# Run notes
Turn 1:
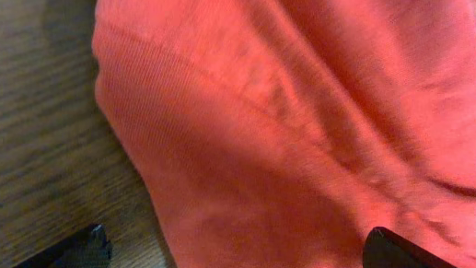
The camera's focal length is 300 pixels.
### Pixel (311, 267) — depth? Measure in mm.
Approximately 98 millimetres.

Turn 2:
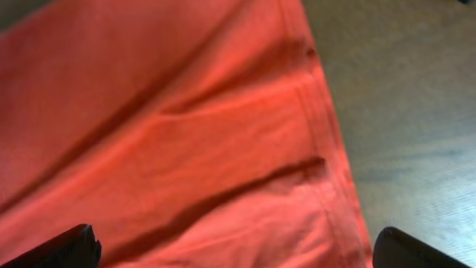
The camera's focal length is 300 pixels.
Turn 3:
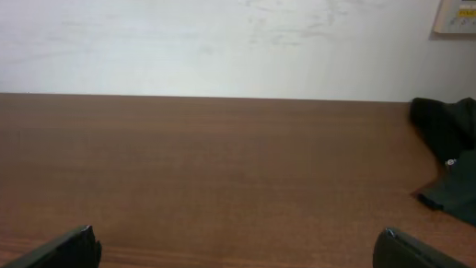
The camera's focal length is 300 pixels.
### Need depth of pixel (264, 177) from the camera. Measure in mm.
Approximately 398 millimetres.

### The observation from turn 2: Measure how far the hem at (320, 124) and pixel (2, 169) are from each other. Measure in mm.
Approximately 311 millimetres.

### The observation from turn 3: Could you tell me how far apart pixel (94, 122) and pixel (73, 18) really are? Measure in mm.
Approximately 208 millimetres.

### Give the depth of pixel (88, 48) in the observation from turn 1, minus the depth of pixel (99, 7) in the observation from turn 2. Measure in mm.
-146 millimetres.

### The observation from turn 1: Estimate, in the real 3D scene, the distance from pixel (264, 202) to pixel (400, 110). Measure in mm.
Approximately 53 millimetres.

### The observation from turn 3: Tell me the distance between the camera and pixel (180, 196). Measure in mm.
Approximately 365 millimetres.

